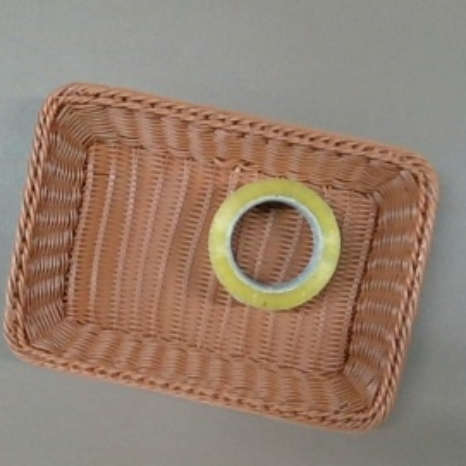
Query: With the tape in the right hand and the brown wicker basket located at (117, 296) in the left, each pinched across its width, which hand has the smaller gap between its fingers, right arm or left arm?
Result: right arm
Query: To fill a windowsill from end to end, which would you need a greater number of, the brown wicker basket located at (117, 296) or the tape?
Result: the tape
